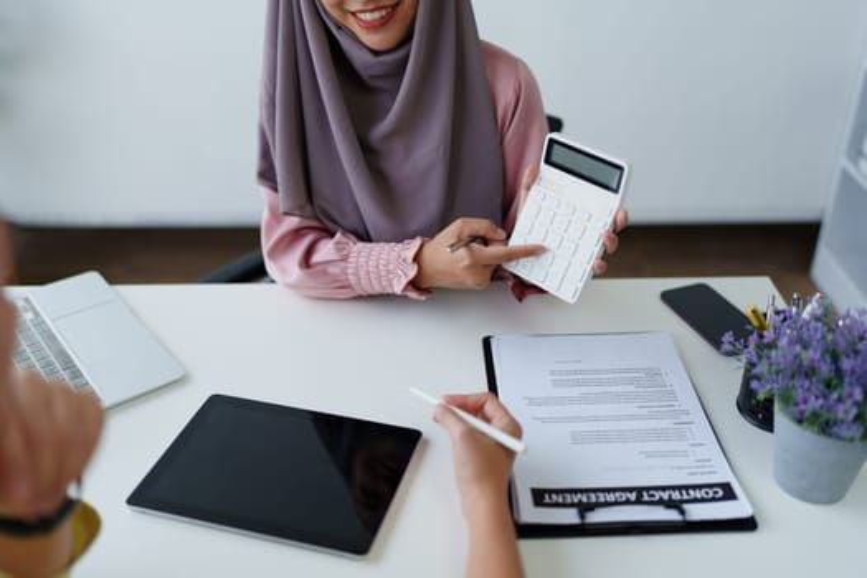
The silver laptop appears at a camera distance of 4.4 ft.
The contract document appears at a camera distance of 4.0 ft.
The distance between the camera and the clipboard comes out to 3.7 ft.
